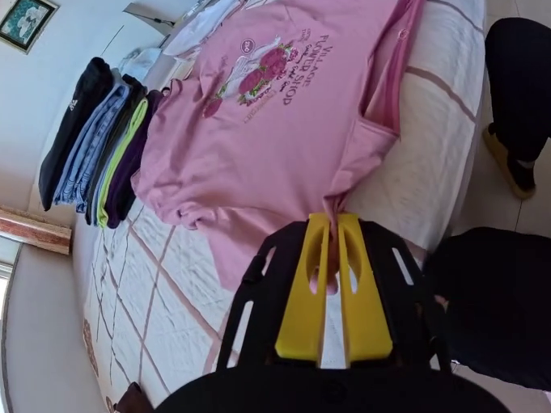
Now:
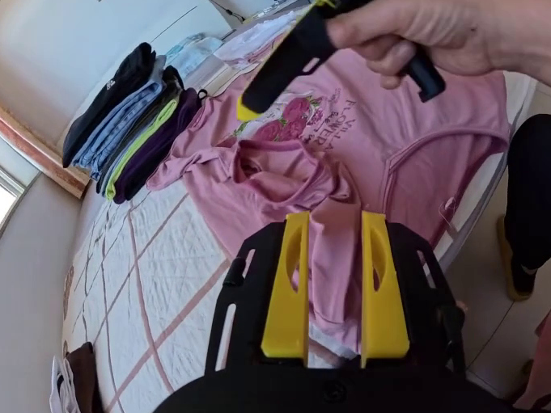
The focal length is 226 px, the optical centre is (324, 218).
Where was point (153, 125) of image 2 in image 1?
[128, 132]
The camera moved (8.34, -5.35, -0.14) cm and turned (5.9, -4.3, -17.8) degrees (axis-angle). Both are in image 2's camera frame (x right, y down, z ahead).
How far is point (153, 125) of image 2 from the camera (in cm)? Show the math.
Same point in image 1: (128, 132)
Lens distortion: too large to triangulate
Depth by eye: about 46.6 cm
